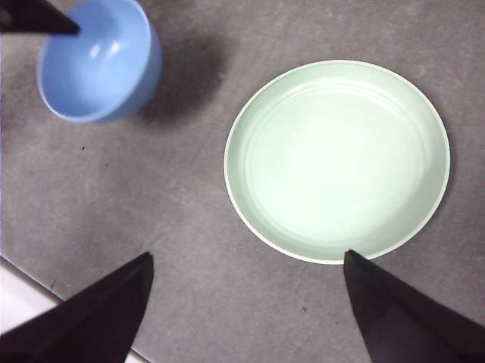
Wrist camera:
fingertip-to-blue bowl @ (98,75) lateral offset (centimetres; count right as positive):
-17.2
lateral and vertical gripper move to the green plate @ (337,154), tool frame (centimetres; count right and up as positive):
(+8.7, -2.6)
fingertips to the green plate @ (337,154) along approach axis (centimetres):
21.8
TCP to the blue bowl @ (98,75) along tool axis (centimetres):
30.7
